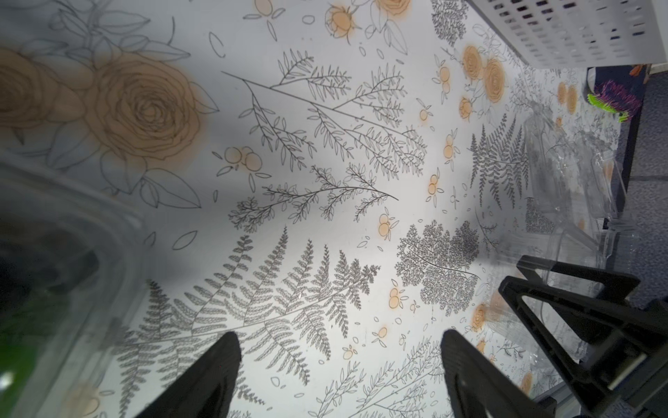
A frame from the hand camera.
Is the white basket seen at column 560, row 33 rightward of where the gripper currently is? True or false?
true

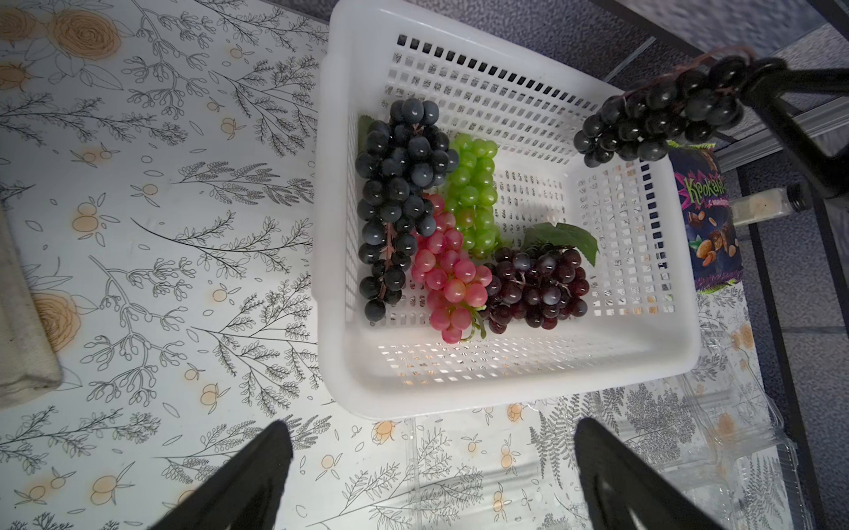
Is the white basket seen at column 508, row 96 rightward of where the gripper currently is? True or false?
true

